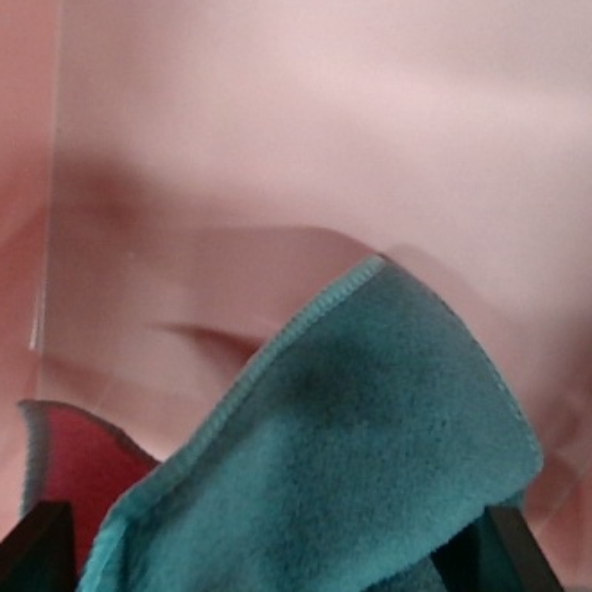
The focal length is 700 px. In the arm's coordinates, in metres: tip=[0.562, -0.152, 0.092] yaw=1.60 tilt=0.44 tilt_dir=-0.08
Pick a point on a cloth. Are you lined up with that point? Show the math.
Cloth: pixel (327, 499)
Going straight down, the gripper lands at: (285, 520)
Error right in the picture ≈ 0.010 m
Error up in the picture ≈ 0.012 m
Picture right, in the arm's axes = (cos(yaw), sin(yaw)) = (cos(1.60), sin(1.60)) = (-0.029, 1.000)
Picture up, in the arm's axes = (-sin(yaw), cos(yaw)) = (-1.000, -0.029)
Move = error right × picture right + error up × picture up = 0.010 × (-0.029, 1.000) + 0.012 × (-1.000, -0.029) = (-0.012, 0.010) m
Target = tip + move = (0.562, -0.152) + (-0.012, 0.010) = (0.550, -0.142) m
Distance to move = √((-0.012)² + 0.010²) = 0.016 m
Lined up (within 0.02 m)? 0.016 < 0.02, so yes
